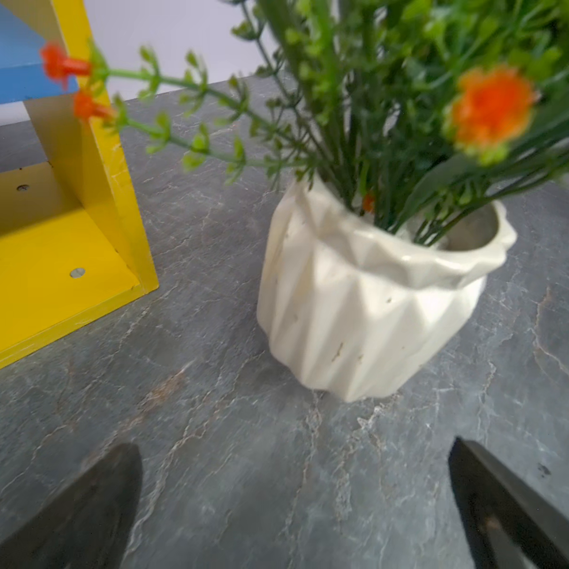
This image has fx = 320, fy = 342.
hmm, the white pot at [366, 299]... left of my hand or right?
right
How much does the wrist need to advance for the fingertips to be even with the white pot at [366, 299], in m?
0.035 metres ahead.
